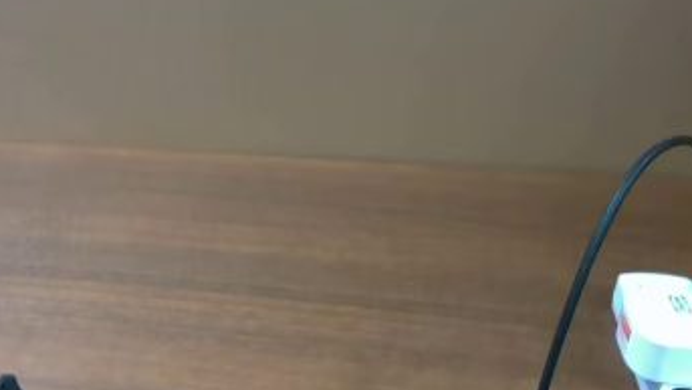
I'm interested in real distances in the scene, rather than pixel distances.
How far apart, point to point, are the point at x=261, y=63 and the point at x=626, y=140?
34.9 cm.
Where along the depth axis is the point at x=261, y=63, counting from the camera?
61.7 cm.
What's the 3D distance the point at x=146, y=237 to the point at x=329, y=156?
21.1 cm.
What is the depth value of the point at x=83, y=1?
61.0 cm.
